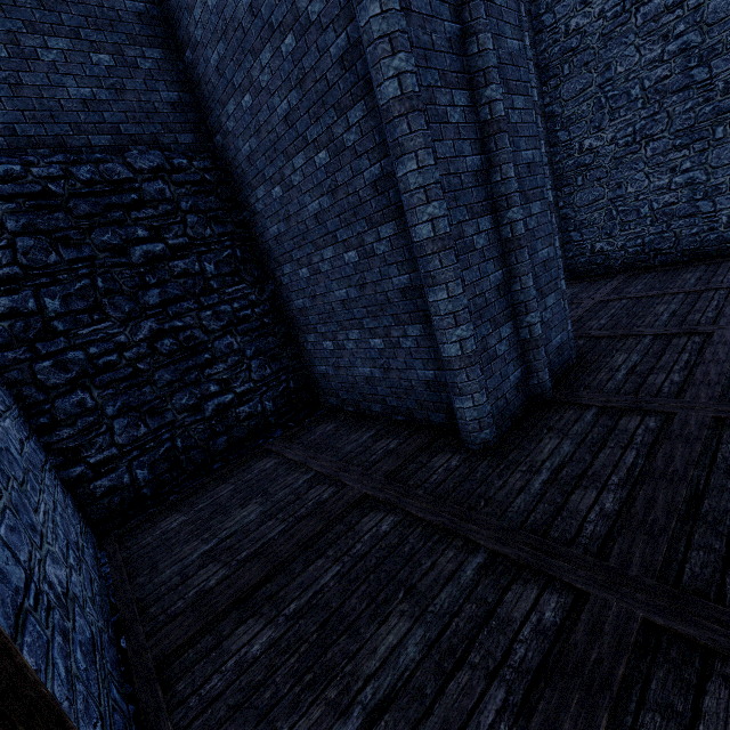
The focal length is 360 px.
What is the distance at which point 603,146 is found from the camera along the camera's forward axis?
39.1ft

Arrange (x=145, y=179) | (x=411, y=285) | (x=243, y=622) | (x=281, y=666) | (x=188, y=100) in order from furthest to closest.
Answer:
(x=188, y=100), (x=145, y=179), (x=411, y=285), (x=243, y=622), (x=281, y=666)

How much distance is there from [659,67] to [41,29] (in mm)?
14639

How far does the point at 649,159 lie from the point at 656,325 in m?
7.40

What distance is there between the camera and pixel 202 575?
14.0 ft

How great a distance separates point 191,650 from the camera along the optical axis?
3.35m

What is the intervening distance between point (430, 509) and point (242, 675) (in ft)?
7.48

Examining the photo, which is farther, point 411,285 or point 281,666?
point 411,285

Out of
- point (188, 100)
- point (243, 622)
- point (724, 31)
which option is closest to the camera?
point (243, 622)

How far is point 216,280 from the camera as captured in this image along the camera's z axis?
735 cm

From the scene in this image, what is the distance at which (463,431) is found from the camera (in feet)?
16.8

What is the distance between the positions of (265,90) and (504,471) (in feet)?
22.2

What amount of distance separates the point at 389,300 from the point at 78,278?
506 cm

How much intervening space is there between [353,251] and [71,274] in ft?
14.9

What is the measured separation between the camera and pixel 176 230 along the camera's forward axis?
6949 mm

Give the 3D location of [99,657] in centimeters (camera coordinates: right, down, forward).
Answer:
(-218, 240, 300)

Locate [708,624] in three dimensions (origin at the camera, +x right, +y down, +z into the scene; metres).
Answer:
(2.22, 1.68, 2.36)

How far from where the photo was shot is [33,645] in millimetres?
2029

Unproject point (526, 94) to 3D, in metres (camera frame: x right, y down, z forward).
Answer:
(2.43, -4.07, 5.49)

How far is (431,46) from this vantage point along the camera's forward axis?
13.5 feet

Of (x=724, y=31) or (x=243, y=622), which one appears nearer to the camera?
(x=243, y=622)

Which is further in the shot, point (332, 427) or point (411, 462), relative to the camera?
point (332, 427)

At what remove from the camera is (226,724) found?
2668 millimetres
